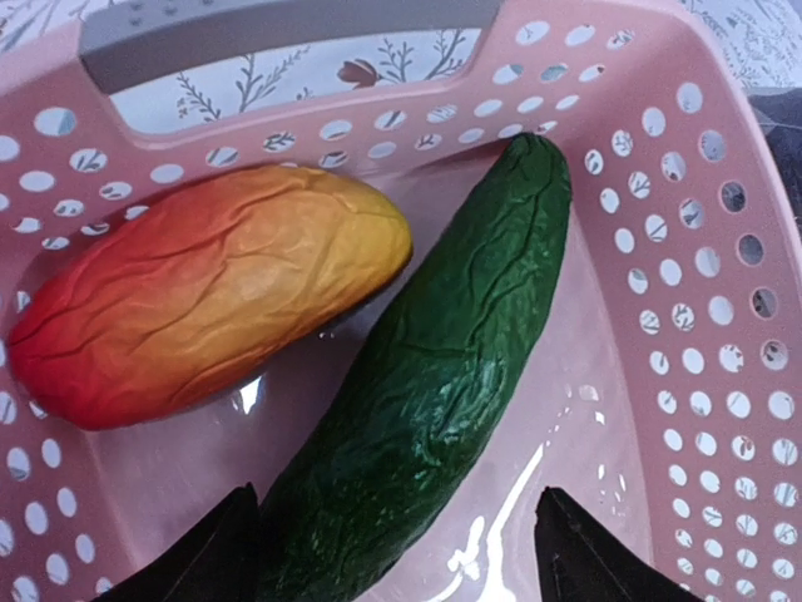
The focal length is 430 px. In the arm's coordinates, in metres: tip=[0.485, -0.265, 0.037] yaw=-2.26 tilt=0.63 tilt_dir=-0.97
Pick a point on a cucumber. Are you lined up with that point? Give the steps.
Cucumber: pixel (427, 376)
Spot straight below the gripper: (398, 511)
Offset right in the image ≈ 0.005 m
Offset up in the image ≈ 0.034 m
Image right, in the arm's axes = (cos(yaw), sin(yaw)) = (cos(-2.26), sin(-2.26)) = (-0.636, -0.772)
Image up, in the arm's axes = (-sin(yaw), cos(yaw)) = (0.772, -0.636)
Move = offset right × image right + offset up × image up = 0.005 × (-0.636, -0.772) + 0.034 × (0.772, -0.636) = (0.023, -0.025) m
Target = tip + move = (0.485, -0.265) + (0.023, -0.025) = (0.508, -0.290) m
Length of the move = √(0.023² + (-0.025)²) = 0.034 m
Lined up (within 0.02 m)? 0.034 ≥ 0.02, so no
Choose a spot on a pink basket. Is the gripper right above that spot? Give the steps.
Pink basket: pixel (702, 252)
Spot straight below the gripper: (398, 511)
Offset right in the image ≈ 0.088 m
Offset up in the image ≈ 0.065 m
Image right, in the arm's axes = (cos(yaw), sin(yaw)) = (cos(-2.26), sin(-2.26)) = (-0.636, -0.772)
Image up, in the arm's axes = (-sin(yaw), cos(yaw)) = (0.772, -0.636)
Move = offset right × image right + offset up × image up = 0.088 × (-0.636, -0.772) + 0.065 × (0.772, -0.636) = (-0.006, -0.109) m
Target = tip + move = (0.485, -0.265) + (-0.006, -0.109) = (0.479, -0.374) m
Length of the move = √((-0.006)² + (-0.109)²) = 0.109 m
Lined up (within 0.02 m)? 0.109 ≥ 0.02, so no
